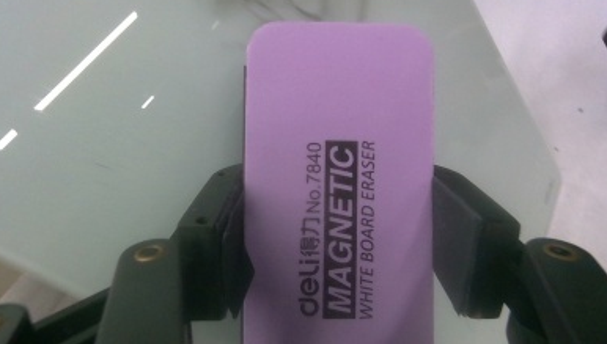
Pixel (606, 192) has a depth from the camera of 25 cm.
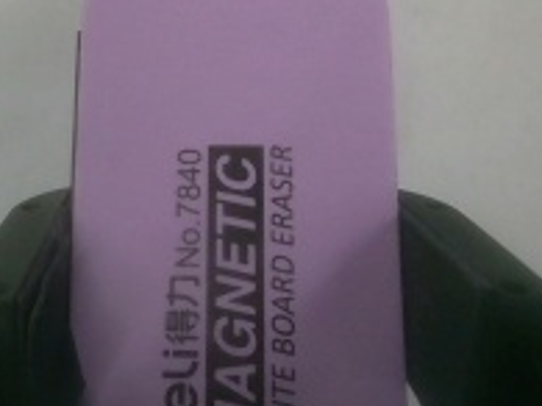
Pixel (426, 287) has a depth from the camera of 9 cm.
